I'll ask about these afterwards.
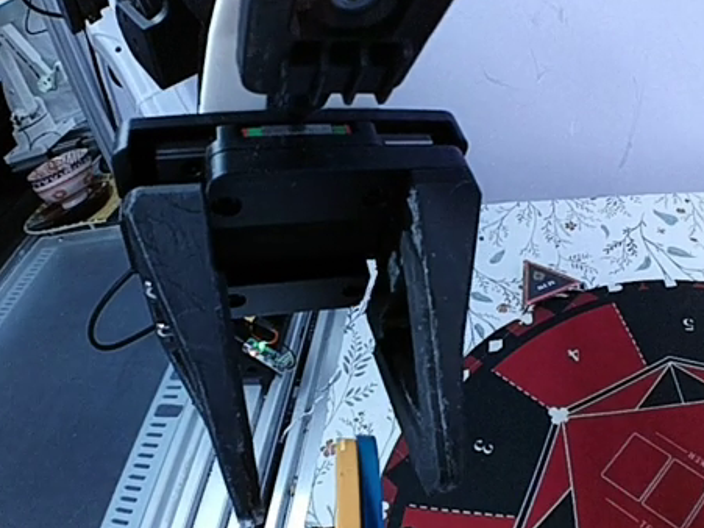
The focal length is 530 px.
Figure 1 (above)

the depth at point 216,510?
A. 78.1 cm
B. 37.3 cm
B

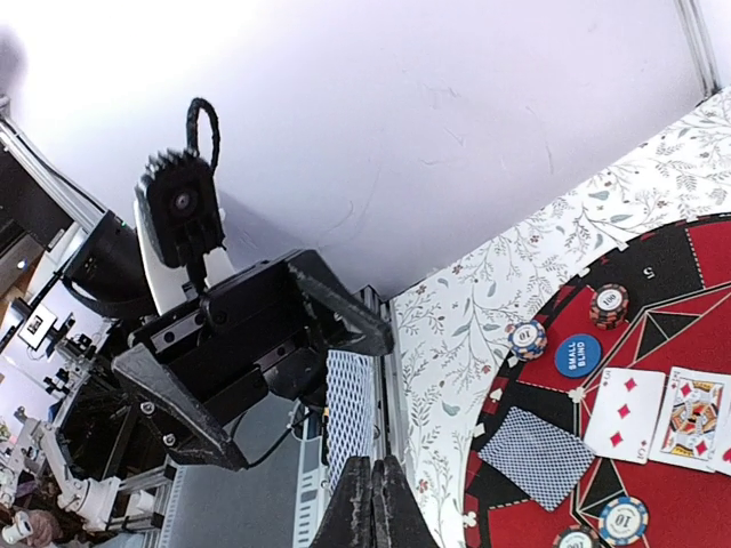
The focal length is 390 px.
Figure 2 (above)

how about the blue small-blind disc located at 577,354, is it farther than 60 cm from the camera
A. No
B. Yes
A

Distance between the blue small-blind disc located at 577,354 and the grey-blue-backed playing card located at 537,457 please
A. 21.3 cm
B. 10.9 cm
B

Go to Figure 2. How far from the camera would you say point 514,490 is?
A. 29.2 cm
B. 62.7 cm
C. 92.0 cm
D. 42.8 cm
A

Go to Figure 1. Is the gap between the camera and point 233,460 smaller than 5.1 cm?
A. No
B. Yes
A

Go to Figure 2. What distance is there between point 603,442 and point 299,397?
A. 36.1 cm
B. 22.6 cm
A

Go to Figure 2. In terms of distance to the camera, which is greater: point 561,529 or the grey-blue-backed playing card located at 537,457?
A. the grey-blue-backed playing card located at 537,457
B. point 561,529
A

